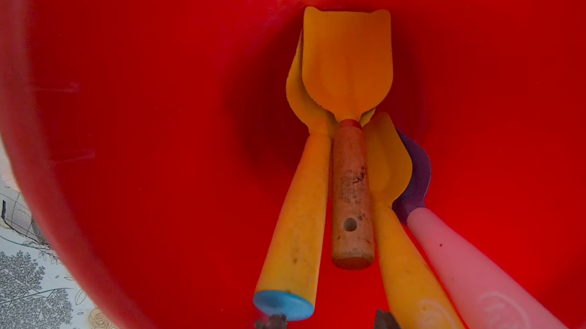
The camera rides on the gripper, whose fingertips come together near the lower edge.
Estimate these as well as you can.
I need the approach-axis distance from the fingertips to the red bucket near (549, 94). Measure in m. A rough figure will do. 0.07 meters
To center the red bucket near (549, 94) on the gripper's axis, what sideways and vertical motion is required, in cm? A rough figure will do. 10 centimeters to the right; 6 centimeters up
